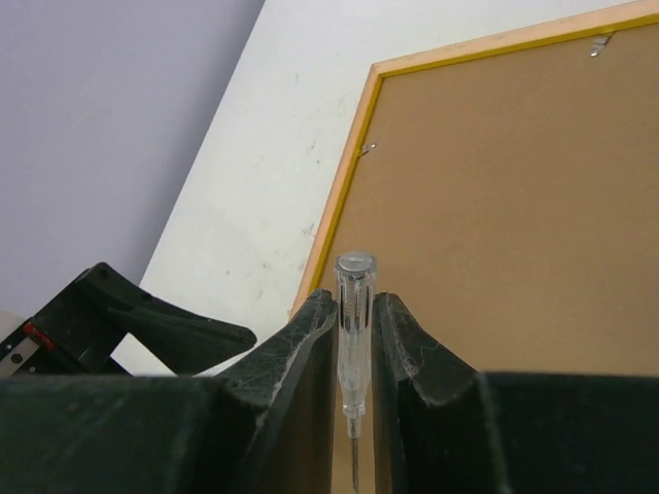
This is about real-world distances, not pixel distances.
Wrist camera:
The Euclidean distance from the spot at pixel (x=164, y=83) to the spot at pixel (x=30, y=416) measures 77.0 cm.
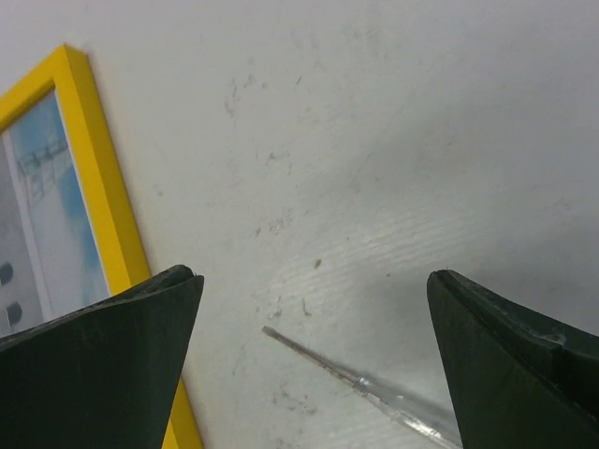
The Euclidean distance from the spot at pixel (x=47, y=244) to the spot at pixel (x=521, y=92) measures 35.2 cm.
